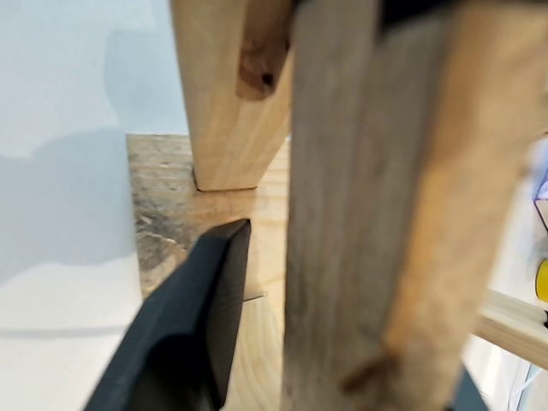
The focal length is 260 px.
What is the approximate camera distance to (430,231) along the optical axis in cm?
3.8

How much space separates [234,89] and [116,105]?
4.20 inches

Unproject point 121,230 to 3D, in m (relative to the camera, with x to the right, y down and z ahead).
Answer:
(-0.085, 0.007, 0.140)

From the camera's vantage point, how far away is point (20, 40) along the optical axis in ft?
0.390

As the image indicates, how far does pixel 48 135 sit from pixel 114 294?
0.281 feet

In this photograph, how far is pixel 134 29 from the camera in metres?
0.138

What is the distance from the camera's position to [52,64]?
12.5 centimetres

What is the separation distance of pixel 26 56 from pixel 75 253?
97mm

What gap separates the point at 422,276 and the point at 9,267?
172mm

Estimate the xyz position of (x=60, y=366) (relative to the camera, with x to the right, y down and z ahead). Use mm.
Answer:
(-112, 76, 132)

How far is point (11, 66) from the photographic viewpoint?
11.8 centimetres

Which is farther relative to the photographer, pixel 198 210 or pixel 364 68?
pixel 198 210

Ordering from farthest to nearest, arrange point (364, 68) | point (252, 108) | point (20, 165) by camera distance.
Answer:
point (20, 165)
point (252, 108)
point (364, 68)

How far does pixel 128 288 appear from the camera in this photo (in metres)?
0.142

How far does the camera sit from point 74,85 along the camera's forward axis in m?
0.129

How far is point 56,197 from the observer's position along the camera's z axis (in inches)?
5.05

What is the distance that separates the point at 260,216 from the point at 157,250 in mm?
59

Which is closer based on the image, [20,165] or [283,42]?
[283,42]

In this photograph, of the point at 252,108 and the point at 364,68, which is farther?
the point at 252,108

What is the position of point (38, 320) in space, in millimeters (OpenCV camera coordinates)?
(-119, 51, 128)

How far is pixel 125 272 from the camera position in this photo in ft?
0.464

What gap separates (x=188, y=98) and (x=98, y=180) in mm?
96

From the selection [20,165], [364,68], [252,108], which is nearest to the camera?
[364,68]
